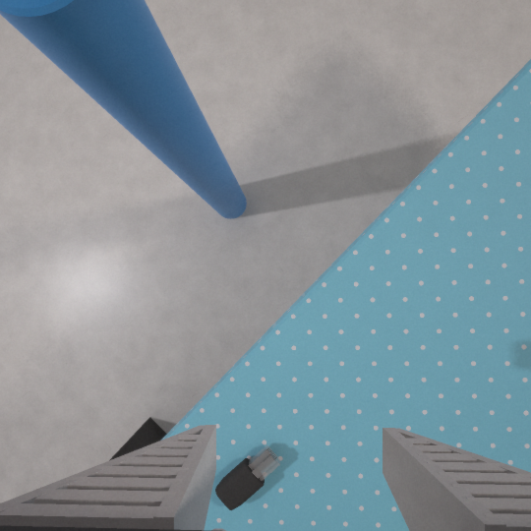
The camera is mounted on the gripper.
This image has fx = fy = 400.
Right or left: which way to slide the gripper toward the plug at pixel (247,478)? left
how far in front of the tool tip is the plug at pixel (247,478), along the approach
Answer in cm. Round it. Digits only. 11
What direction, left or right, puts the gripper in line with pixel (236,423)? left
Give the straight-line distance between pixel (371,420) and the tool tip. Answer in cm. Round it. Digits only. 14
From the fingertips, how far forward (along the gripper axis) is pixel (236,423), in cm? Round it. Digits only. 12
